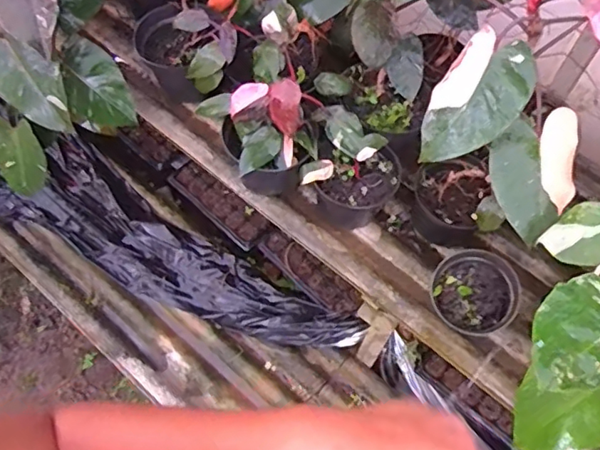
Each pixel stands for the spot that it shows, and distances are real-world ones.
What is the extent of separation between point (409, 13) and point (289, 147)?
0.398 meters

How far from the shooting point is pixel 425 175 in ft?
3.190

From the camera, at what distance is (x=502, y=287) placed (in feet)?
2.864

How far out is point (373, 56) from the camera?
0.934 meters

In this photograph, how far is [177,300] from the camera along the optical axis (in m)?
1.214

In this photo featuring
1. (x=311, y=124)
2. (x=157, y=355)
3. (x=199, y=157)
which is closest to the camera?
(x=311, y=124)

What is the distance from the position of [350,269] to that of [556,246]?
1.135 ft

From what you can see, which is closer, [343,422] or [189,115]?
[343,422]

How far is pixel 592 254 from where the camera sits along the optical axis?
0.690 meters

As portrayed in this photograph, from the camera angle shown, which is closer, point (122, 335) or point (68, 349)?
point (122, 335)

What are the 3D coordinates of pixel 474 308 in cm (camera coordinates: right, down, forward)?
(27.5, 13.2, 87.3)

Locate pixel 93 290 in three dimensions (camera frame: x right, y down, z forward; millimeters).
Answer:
(-456, 144, 1225)

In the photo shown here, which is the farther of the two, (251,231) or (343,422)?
(251,231)

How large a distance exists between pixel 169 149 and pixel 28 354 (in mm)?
766

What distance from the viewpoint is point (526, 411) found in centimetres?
77.8

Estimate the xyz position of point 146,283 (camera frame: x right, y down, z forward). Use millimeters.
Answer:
(-342, 131, 1235)

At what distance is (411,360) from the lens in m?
1.160

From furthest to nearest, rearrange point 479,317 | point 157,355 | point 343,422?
point 157,355, point 479,317, point 343,422

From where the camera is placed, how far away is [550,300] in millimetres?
661

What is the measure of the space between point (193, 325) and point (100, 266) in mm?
257

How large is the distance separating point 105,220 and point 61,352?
0.539 metres

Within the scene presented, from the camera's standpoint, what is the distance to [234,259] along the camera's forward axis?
1.264 m

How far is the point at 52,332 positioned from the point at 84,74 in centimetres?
92.0
